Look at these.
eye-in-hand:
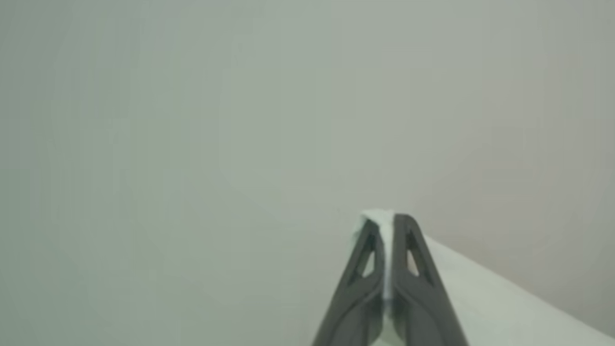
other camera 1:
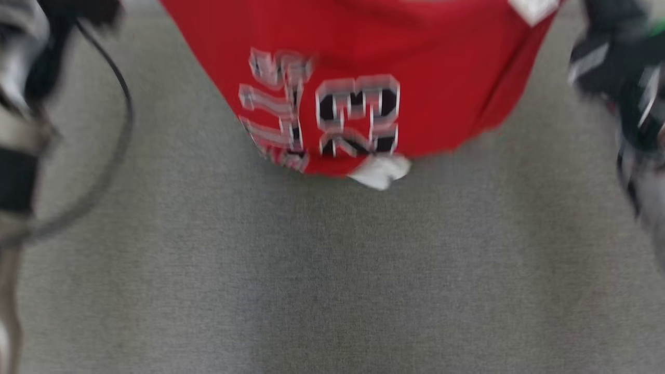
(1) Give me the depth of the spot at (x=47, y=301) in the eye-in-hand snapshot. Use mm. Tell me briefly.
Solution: Estimated at 370 millimetres.
